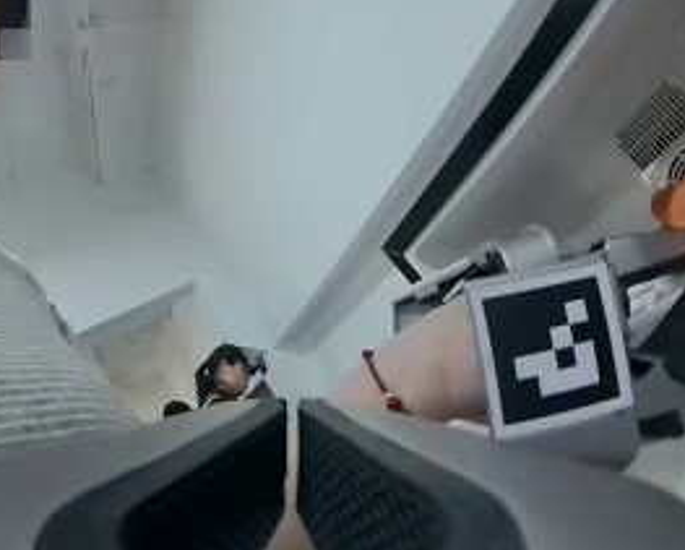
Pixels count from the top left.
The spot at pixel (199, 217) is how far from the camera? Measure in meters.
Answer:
2.28
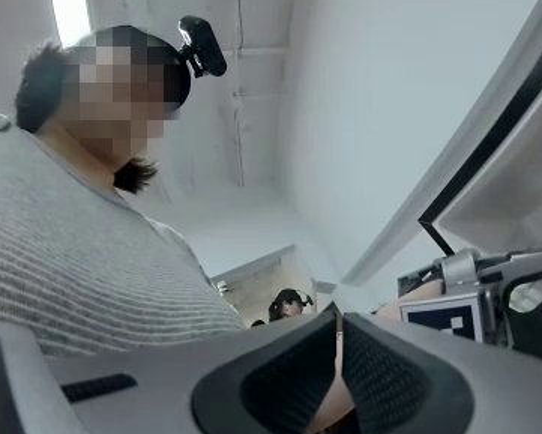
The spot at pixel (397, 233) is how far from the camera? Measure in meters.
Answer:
1.42
